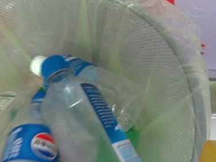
(1) sideways offset the blue-labelled cola bottle @ (28, 156) vs gripper
Don't use digits.
Solution: Left five centimetres.
(2) How far is the blue-labelled cola bottle @ (28, 156) in front of your fingers, counting only the gripper's forward direction? Don't use digits.
Solution: Seven centimetres.
(3) To point directly at the blue-labelled cola bottle @ (28, 156), which way does the arm need to shift in the wrist camera view, upward or downward?
Solution: Down.
